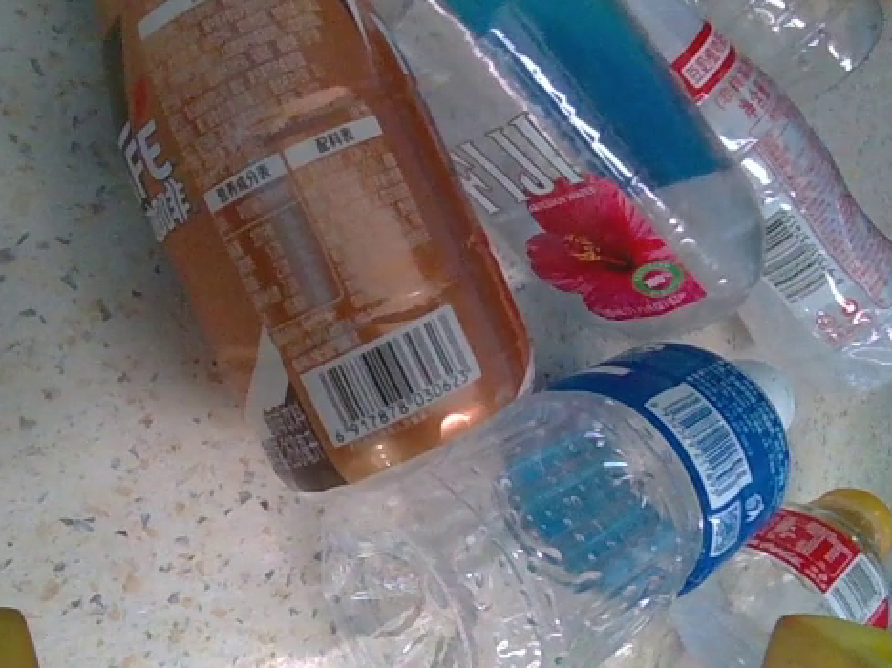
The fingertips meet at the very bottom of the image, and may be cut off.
- jaw tip to the bottle at pixel (489,567) distance: 69 millimetres
